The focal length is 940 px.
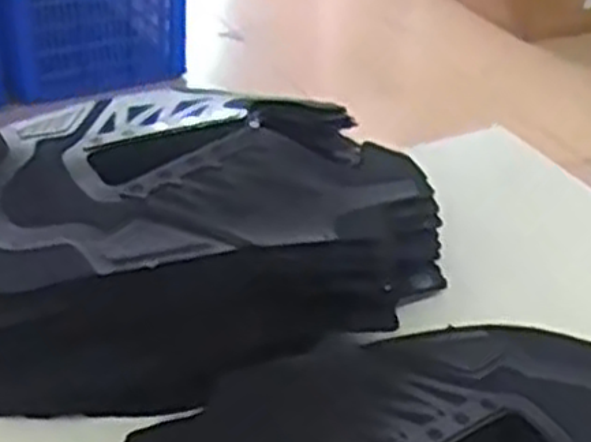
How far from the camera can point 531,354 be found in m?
0.531

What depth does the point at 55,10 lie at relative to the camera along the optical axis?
8.212ft

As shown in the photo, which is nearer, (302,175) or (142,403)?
(142,403)

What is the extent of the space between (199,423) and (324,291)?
108mm

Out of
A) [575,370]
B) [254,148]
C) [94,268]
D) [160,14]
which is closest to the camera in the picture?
[94,268]

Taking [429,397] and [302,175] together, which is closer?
[429,397]

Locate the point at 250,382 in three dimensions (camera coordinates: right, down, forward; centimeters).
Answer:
(-2.3, 8.3, 47.9)

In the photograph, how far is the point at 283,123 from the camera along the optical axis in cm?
63.1

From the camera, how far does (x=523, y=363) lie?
520 mm

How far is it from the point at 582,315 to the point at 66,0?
6.594ft

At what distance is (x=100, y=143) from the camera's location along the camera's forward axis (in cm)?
57.1

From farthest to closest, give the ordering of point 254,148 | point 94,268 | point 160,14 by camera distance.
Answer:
point 160,14
point 254,148
point 94,268

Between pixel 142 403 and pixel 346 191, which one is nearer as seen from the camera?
pixel 142 403

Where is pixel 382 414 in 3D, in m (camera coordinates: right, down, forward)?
(0.044, 0.098, 0.473)

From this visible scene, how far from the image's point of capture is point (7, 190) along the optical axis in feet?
1.794

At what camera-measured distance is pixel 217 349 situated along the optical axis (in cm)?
50.6

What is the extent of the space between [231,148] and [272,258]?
0.308 ft

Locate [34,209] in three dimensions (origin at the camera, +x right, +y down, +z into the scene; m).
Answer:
(-0.148, -0.007, 0.532)

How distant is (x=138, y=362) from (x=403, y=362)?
0.463 feet

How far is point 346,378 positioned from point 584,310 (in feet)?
1.167

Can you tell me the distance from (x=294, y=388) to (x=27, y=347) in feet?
0.459

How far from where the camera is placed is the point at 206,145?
1.874 feet

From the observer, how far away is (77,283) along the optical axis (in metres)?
0.478
